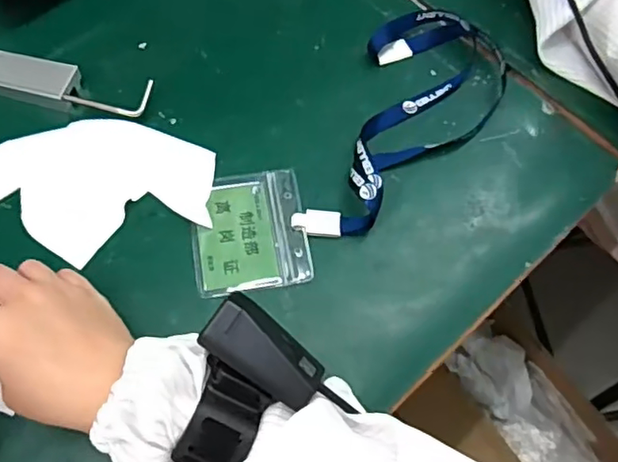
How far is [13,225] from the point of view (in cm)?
43.1

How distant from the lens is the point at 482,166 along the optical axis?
0.48m

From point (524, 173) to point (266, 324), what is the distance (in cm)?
27.9

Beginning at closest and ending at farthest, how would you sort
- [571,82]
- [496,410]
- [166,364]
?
[166,364] → [571,82] → [496,410]

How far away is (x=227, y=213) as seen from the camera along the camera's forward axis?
17.37 inches

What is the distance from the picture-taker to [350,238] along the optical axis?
0.44m

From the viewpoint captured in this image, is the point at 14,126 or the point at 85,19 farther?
the point at 85,19

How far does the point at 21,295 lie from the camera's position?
32.5 centimetres

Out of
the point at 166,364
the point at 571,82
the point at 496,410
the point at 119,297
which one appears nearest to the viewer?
the point at 166,364

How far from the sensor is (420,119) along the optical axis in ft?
1.62

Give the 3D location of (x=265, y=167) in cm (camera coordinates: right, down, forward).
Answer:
(-3.5, -5.2, 46.4)

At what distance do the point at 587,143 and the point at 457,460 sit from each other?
0.32m

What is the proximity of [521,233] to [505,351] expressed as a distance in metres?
0.52

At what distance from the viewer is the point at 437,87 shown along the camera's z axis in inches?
20.00

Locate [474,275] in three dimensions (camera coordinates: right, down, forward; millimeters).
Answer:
(126, 34, 431)

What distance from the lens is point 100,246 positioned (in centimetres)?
42.7

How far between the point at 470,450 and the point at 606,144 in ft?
1.81

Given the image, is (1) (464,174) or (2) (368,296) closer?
(2) (368,296)

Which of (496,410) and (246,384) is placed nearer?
(246,384)

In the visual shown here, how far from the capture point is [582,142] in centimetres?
49.0

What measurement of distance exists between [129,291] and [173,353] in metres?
0.12

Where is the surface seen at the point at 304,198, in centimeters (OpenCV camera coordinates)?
(-0.3, -2.6, 45.2)

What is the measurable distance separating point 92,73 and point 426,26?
0.31m
